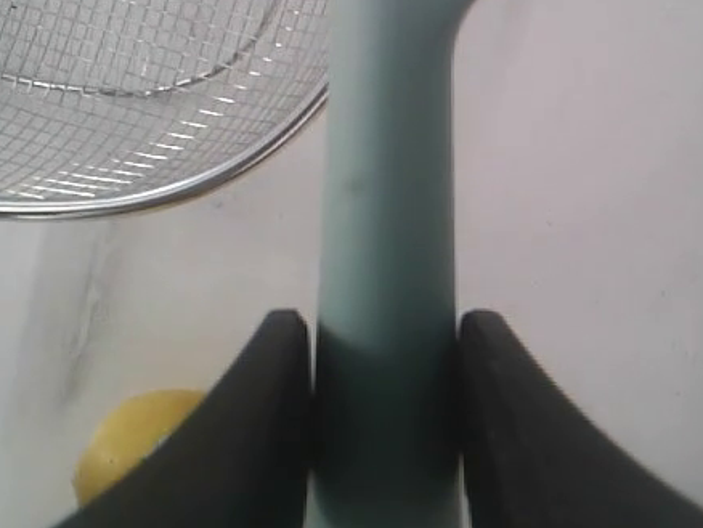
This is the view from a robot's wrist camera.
distance from point (426,260) to the peeler at (392,159): 15 millimetres
point (686,198) z-depth: 276 millimetres
depth at the peeler at (392,159): 112 millimetres
point (426,260) distance from lens: 114 millimetres
range to point (597,113): 279 millimetres
distance point (597,113) to point (673,299): 71 millimetres
